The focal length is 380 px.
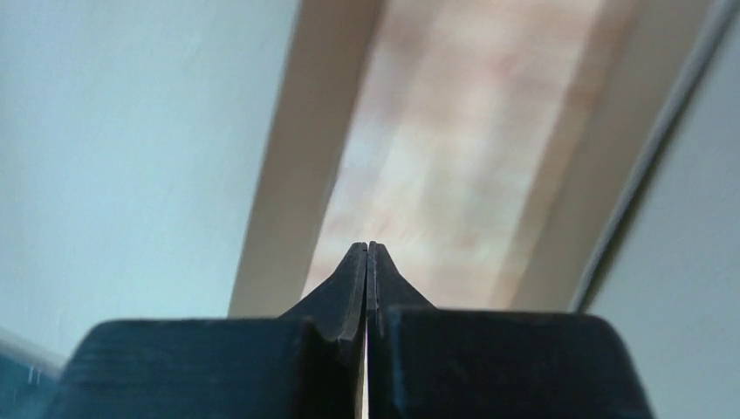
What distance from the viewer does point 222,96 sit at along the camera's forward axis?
0.459 ft

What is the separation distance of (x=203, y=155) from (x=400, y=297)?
0.102 m

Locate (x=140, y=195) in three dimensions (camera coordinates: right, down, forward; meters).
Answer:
(-0.098, -0.005, 0.161)

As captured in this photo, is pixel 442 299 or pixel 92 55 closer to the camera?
pixel 92 55

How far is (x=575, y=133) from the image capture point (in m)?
0.173

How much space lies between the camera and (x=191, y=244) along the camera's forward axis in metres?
0.163

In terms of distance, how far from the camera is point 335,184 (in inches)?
8.10

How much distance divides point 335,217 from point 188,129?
91mm

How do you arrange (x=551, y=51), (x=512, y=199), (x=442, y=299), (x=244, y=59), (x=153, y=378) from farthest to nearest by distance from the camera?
(x=442, y=299)
(x=512, y=199)
(x=551, y=51)
(x=244, y=59)
(x=153, y=378)

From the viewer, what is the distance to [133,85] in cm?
14.6

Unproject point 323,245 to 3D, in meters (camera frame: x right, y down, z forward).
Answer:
(-0.025, 0.022, 0.218)

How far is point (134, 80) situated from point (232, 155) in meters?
0.049

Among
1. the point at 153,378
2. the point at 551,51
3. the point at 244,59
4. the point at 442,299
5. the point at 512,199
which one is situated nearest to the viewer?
the point at 153,378

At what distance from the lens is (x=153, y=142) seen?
0.151 metres

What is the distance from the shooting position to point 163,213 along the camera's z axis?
0.528 feet

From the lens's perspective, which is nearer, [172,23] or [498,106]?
[172,23]

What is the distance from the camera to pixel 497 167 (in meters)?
0.185

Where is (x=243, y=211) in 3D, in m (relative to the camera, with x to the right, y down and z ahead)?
(-0.050, 0.002, 0.151)

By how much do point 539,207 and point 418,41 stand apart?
0.100 metres

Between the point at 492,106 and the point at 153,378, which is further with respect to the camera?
the point at 492,106

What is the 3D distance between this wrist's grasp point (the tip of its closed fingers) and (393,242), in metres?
0.063

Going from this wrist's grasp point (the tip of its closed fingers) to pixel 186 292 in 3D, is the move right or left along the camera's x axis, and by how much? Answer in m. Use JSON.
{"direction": "left", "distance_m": 0.078}

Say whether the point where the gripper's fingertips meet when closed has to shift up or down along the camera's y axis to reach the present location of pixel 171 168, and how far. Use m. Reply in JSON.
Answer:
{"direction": "up", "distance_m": 0.034}

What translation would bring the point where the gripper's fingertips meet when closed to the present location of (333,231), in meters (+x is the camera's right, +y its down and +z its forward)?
(-0.013, -0.004, 0.065)

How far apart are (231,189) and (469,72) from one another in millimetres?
119

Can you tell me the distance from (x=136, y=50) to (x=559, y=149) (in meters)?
0.186

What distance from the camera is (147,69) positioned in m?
0.143
